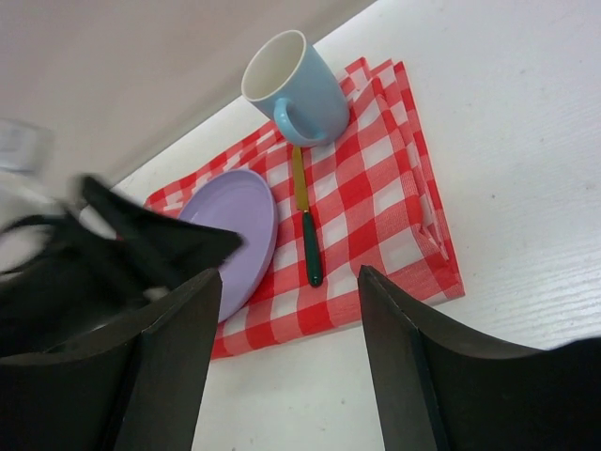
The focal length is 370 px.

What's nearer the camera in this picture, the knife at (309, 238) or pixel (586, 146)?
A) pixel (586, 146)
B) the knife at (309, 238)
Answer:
A
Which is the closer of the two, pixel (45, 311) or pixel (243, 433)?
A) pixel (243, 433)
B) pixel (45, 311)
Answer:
B
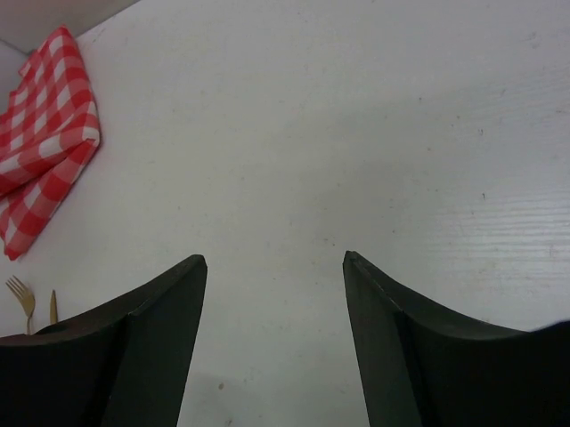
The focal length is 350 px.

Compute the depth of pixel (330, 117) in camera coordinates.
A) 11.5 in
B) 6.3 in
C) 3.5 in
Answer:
A
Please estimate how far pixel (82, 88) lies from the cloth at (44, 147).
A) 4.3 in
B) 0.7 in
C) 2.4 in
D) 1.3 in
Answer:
A
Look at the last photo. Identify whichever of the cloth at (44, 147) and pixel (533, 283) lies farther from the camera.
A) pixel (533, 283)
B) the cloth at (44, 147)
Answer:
B
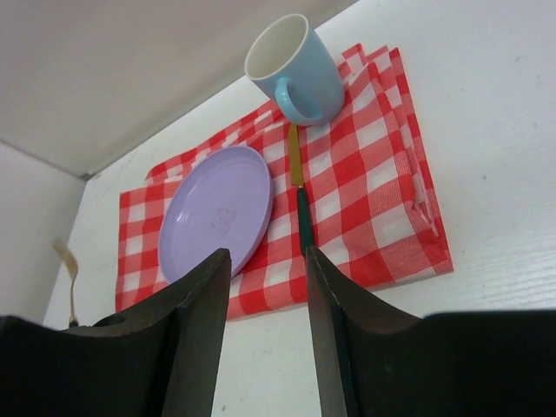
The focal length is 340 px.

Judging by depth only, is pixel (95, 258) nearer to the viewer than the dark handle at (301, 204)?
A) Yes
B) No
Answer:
B
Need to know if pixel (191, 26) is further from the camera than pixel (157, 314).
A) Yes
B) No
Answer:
A
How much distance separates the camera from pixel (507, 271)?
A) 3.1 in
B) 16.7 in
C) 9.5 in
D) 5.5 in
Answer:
C
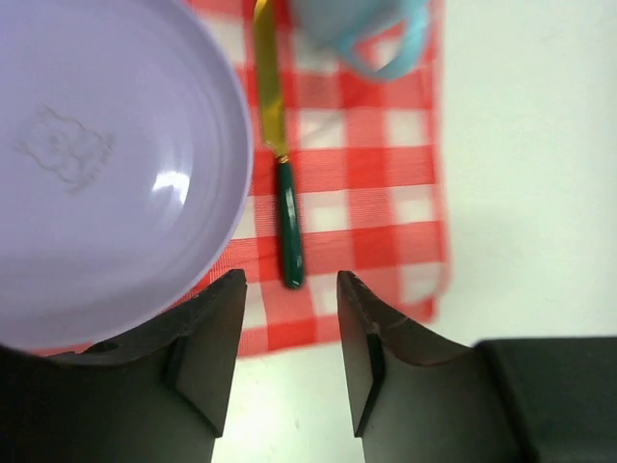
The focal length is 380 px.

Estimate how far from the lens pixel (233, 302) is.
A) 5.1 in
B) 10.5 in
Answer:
A
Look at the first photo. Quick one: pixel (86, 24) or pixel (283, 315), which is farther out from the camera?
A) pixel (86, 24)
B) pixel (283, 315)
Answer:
A
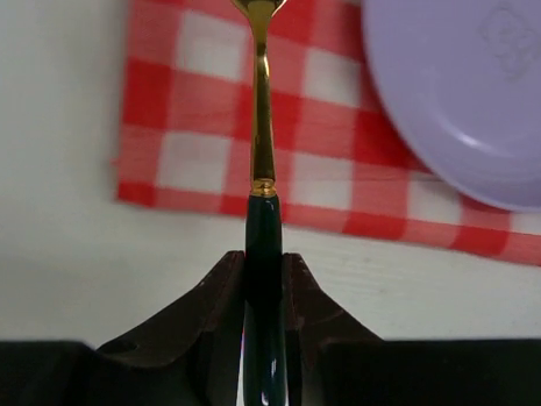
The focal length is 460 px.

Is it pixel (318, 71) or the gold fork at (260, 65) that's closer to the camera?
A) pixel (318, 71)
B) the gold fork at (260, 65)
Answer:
B
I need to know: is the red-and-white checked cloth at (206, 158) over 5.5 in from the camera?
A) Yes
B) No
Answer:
A
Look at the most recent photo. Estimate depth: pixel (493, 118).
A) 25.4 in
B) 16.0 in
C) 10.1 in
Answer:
C
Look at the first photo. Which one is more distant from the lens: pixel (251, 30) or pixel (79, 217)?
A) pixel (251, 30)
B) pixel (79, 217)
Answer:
A
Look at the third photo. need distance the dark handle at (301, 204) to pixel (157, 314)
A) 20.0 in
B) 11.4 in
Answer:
B
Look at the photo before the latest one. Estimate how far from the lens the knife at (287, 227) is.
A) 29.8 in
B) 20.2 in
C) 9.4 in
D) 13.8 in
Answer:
C
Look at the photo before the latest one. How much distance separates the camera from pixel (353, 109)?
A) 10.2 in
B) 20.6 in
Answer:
A
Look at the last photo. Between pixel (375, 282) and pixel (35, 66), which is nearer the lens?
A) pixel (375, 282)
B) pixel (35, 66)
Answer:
B
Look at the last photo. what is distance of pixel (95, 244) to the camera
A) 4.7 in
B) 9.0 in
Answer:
B
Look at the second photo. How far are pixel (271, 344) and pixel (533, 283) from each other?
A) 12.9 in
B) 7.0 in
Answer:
B
